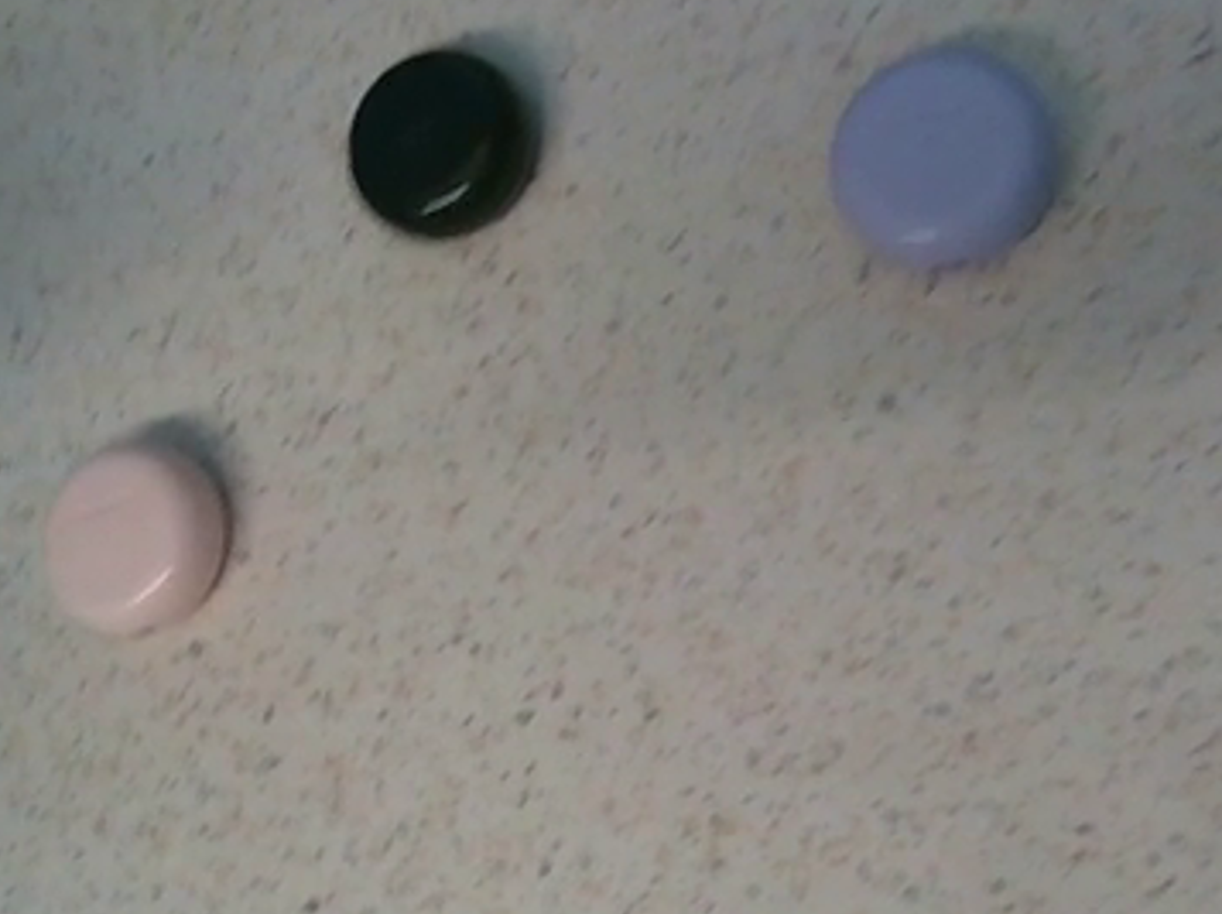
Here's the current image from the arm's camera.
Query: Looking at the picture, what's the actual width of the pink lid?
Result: 1.8 in
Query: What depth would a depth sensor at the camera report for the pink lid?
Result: 13.4 in
